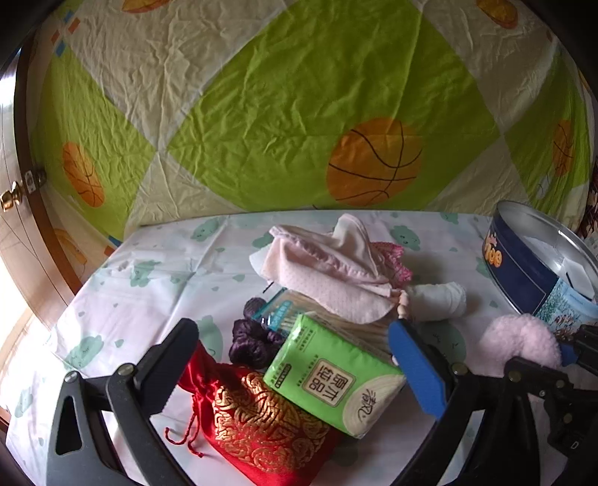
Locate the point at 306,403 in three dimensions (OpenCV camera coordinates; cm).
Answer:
(0.8, 8.2, 10.7)

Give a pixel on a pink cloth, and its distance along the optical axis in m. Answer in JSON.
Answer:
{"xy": [336, 262], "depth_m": 0.168}

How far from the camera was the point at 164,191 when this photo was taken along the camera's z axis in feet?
1.086

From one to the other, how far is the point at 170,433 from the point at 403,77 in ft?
1.420

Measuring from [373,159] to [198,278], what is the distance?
0.275m

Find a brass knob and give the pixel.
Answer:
(11, 198)

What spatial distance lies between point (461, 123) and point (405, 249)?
221 mm

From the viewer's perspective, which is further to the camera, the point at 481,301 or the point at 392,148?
the point at 392,148

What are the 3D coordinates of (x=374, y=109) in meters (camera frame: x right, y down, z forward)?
(0.105, -0.187, 0.235)

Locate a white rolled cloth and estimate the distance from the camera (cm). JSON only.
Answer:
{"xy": [441, 295], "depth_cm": 16.3}

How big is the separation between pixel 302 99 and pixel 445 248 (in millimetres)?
272

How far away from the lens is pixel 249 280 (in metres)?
0.242

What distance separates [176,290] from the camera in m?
0.234

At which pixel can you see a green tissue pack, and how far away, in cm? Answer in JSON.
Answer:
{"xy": [333, 374], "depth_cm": 10.4}

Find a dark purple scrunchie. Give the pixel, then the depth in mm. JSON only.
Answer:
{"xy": [250, 337], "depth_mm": 155}

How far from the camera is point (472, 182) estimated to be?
30.6 cm

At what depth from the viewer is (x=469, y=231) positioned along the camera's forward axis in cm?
29.2

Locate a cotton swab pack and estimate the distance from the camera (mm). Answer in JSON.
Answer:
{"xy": [284, 310], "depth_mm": 153}

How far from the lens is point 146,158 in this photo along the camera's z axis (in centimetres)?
28.6

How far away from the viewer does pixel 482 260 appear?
0.235m

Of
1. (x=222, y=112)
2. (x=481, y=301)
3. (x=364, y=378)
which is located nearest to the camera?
(x=364, y=378)

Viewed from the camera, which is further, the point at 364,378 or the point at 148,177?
the point at 148,177

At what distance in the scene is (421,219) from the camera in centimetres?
33.0
